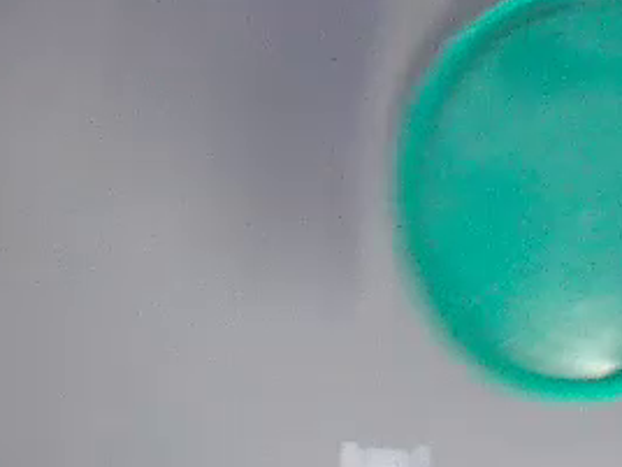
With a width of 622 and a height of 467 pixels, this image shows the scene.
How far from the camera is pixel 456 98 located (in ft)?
0.420

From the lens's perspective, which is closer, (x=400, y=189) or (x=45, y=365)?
(x=400, y=189)

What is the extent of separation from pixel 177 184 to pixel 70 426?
0.075 metres

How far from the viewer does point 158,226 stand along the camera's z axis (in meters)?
0.143

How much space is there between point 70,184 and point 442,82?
0.294 ft

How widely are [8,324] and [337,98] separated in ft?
0.356

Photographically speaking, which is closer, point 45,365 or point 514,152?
point 514,152

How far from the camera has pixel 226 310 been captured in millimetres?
141

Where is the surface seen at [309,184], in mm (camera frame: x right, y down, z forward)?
(0, -10, 136)

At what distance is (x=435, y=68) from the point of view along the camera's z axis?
12.5 cm

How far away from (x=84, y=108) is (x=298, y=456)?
9.5cm

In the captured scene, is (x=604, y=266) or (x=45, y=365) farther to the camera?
(x=45, y=365)

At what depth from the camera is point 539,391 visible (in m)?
0.125

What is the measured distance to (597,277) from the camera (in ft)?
0.408

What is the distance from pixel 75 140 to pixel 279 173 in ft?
0.175

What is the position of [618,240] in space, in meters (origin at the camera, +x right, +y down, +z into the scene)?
(0.062, 0.003, 0.123)

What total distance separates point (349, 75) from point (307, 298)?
4.7 centimetres

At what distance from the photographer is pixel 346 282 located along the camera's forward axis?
0.135 meters

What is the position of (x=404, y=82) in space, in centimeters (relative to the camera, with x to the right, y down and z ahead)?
(1.9, -3.1, 13.1)

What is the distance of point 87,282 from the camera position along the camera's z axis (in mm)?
148

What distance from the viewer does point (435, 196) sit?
0.130 meters
